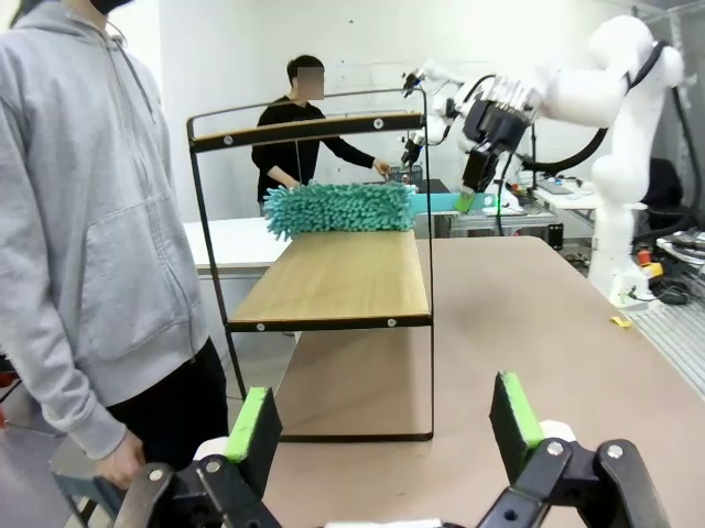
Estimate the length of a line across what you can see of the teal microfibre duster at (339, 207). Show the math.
Actual span ≈ 7.6 cm
Edge pixels: (338, 185), (341, 230)
Apparent span = sqrt((341 - 338)^2 + (230 - 185)^2) = 45 px
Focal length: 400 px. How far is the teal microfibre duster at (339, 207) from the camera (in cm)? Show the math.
Distance from the camera = focal length * actual span / apparent span = 400 * 7.6 / 45 = 67.6 cm
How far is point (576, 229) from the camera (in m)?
3.482
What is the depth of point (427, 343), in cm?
61.0
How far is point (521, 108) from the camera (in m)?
0.534
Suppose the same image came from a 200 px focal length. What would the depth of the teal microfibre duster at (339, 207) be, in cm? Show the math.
Distance from the camera = focal length * actual span / apparent span = 200 * 7.6 / 45 = 33.8 cm
